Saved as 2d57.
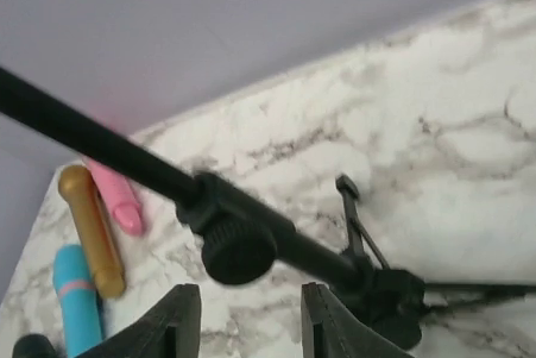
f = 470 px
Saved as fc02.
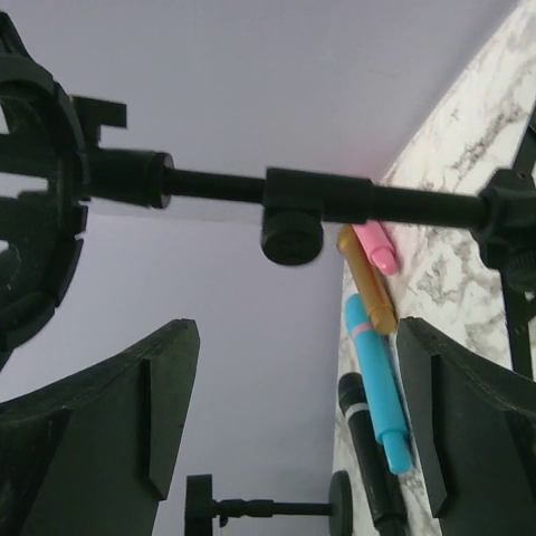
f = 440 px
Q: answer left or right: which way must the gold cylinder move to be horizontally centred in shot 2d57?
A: right
